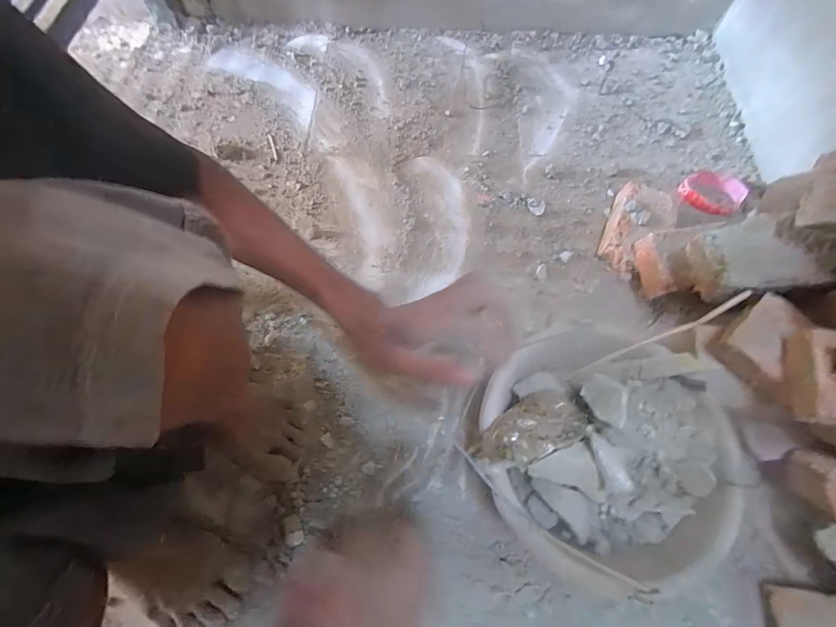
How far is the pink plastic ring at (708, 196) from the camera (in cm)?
68.3
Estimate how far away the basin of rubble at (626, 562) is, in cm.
38.7
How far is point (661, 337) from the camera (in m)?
0.41
